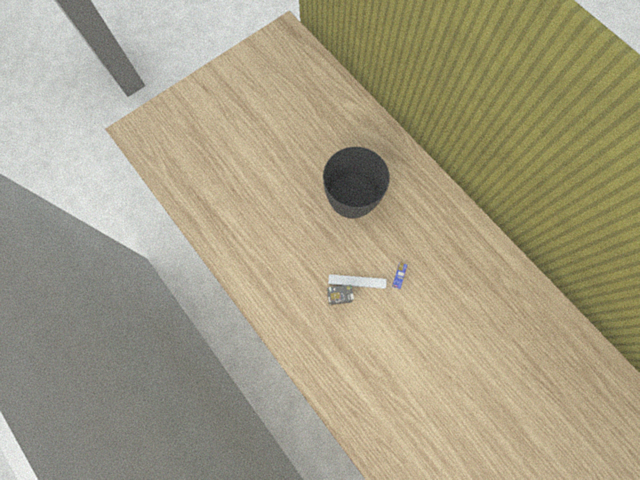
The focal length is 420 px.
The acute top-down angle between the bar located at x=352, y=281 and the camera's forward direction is 85°.
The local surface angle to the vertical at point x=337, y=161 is 5°.
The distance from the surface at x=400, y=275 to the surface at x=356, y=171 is 0.316 m.
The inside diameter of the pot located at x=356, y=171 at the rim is 0.163 m.
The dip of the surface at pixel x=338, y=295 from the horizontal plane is 0°.
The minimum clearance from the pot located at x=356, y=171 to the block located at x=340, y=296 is 0.181 m.
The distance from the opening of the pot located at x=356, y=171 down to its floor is 0.128 m.
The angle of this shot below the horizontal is 74°.
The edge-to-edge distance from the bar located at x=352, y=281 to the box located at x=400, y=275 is 0.017 m.
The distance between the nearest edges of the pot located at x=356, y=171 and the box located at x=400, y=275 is 0.154 m.
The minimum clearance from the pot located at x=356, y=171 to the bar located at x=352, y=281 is 0.158 m.
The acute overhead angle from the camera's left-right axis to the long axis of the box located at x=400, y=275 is 71°.
